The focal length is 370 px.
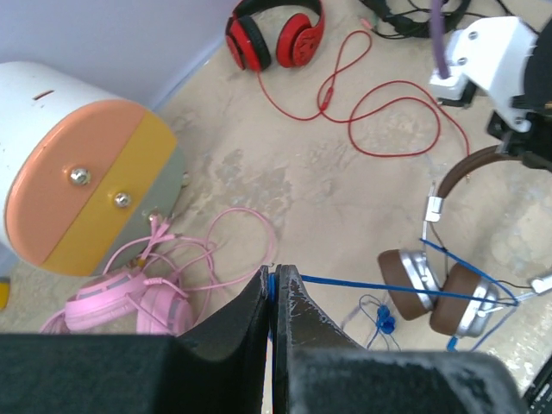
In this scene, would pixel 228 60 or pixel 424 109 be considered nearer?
pixel 424 109

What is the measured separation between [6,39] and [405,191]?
561mm

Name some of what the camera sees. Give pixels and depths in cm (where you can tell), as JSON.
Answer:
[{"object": "thin blue cable", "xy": [377, 287]}, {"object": "pink headphones", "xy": [116, 297], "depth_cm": 45.3}]

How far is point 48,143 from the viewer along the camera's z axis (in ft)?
1.255

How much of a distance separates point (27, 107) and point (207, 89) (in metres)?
0.323

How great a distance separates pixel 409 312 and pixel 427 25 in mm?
461

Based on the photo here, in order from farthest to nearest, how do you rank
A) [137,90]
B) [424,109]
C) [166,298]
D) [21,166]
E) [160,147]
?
[137,90] > [424,109] > [160,147] > [166,298] > [21,166]

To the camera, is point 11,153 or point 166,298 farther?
point 166,298

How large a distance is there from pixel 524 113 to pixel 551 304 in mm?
320

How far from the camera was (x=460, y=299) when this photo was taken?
1.097 ft

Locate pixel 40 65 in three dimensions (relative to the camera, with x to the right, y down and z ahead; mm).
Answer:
(-301, -182, 493)

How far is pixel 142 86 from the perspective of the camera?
66.3cm

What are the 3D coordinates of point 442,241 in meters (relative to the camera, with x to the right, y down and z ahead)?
(0.230, 0.047, 0.497)

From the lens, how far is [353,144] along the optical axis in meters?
0.575

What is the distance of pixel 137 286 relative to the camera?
47.4 cm

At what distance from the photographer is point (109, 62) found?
59.5cm

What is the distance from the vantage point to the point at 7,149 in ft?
1.274

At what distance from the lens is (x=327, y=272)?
1.713 feet
